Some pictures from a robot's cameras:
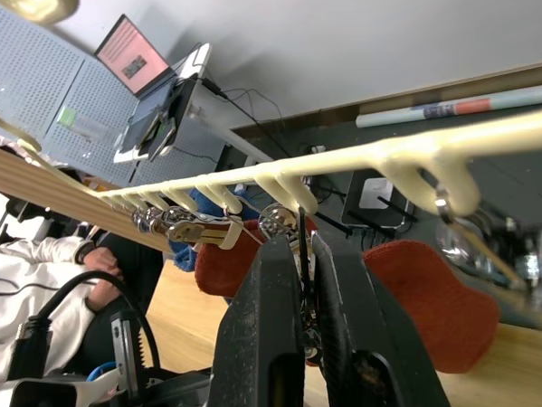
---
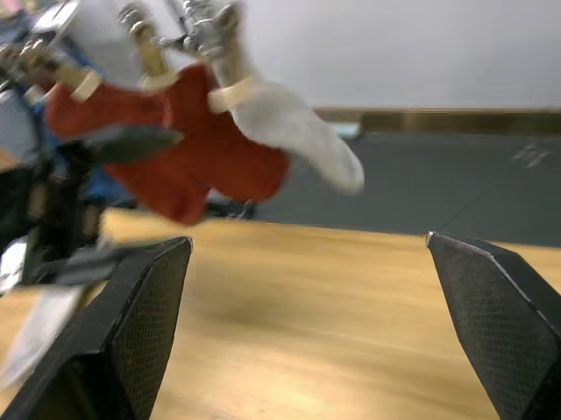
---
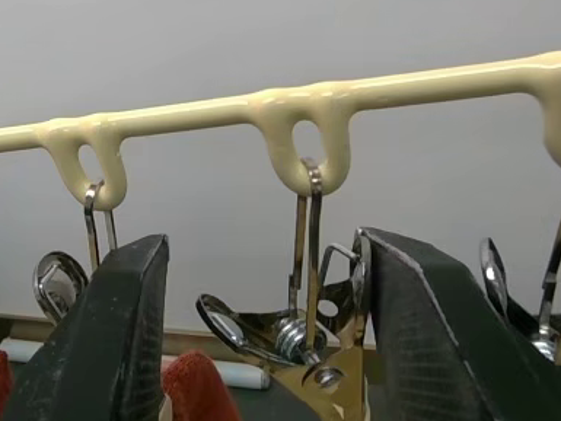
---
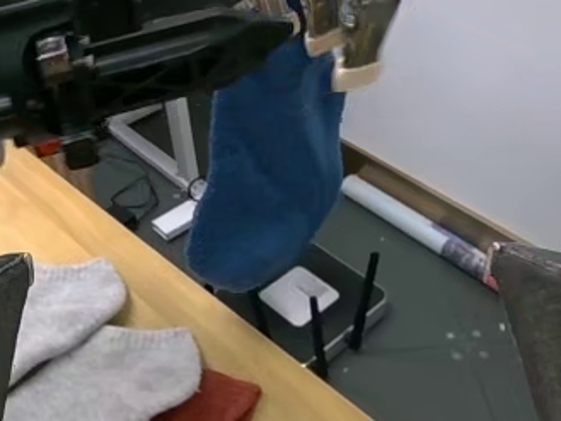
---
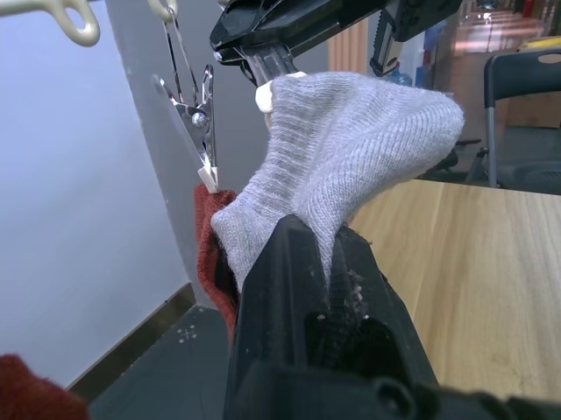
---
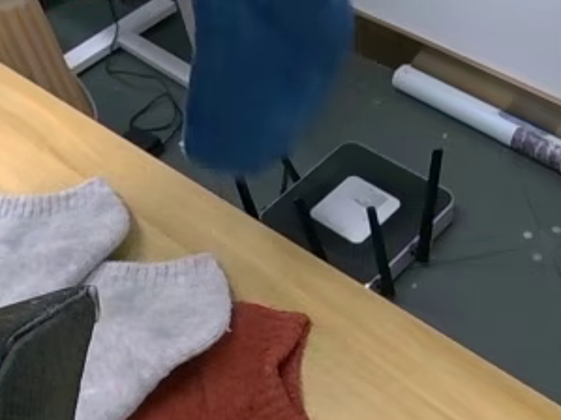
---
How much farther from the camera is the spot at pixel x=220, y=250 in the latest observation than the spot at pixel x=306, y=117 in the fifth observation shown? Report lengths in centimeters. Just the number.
24.6
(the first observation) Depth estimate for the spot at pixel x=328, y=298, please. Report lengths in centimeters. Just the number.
7.5
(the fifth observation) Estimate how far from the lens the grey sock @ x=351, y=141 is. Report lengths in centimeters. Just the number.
9.5
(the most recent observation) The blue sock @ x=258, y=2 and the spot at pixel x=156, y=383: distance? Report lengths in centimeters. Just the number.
15.3
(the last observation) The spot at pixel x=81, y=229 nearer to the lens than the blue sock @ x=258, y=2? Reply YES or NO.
NO.
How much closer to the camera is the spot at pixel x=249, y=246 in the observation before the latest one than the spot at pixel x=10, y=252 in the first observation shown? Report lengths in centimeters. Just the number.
88.1
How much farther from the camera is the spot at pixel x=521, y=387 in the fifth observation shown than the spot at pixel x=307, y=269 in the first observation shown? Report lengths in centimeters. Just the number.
16.0
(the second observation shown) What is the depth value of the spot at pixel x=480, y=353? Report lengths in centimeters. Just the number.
7.6
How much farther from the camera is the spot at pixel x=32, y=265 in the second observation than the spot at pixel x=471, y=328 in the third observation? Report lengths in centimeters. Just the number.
9.9
